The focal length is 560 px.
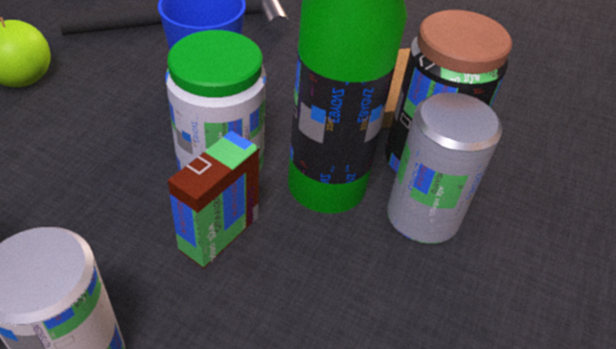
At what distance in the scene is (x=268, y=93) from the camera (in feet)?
2.053

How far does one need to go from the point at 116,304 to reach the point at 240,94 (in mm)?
194

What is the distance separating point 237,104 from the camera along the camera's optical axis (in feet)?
1.462

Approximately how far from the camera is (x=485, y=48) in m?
0.450

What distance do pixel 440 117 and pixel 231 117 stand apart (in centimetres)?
16.4

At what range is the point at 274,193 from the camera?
20.68 inches

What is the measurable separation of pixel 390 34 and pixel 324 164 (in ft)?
0.417

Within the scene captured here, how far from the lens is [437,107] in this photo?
436mm

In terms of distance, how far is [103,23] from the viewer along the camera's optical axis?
26.35 inches

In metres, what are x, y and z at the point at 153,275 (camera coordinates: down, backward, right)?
(0.084, -0.453, -0.128)

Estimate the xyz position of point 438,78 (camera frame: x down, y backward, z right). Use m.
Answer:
(-0.077, -0.456, 0.104)

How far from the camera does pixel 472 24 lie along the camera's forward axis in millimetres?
473

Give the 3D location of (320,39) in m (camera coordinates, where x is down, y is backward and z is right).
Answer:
(-0.093, -0.389, 0.008)

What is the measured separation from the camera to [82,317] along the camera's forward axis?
1.038ft

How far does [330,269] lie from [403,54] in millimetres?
301

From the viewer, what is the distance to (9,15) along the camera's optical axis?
0.694m
